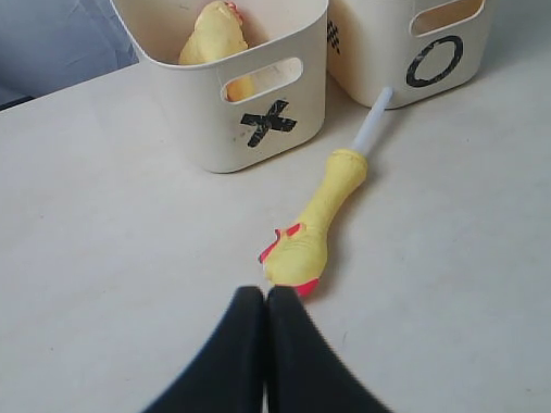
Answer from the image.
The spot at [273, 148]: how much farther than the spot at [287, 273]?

roughly 109 millimetres

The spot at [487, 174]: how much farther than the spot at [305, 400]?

roughly 441 millimetres

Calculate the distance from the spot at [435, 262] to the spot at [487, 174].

roughly 116 millimetres

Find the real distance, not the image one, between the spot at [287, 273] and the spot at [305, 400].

roughly 359 millimetres

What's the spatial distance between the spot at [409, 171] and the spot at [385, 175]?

roughly 24 millimetres

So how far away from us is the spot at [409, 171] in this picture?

roughly 527 millimetres

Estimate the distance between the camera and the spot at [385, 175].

roughly 528 millimetres

